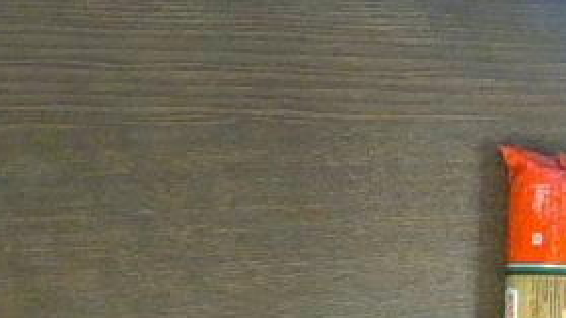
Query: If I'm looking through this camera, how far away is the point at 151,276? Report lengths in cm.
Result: 32 centimeters.
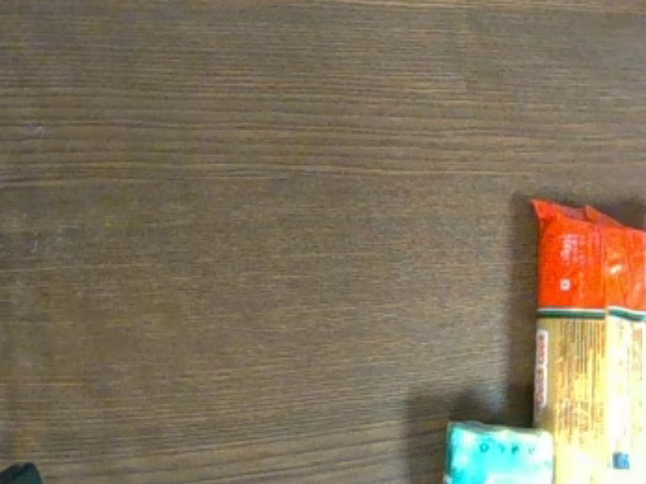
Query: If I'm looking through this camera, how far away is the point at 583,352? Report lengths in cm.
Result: 32 centimeters.
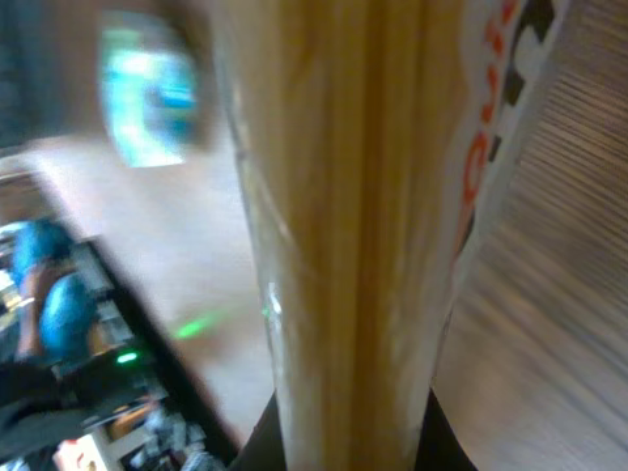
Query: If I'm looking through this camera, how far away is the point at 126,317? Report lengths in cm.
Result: 50 centimeters.
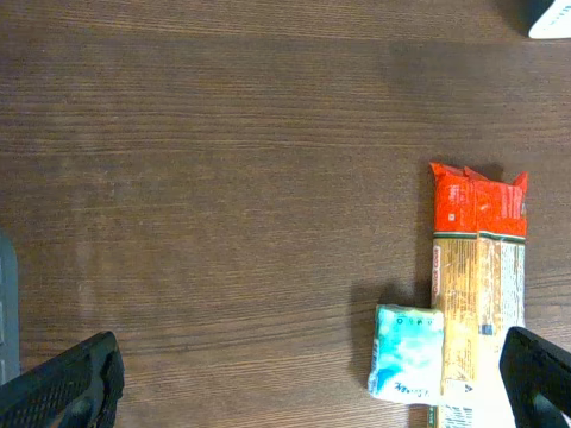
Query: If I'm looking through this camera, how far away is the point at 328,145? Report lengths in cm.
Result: 35 centimeters.
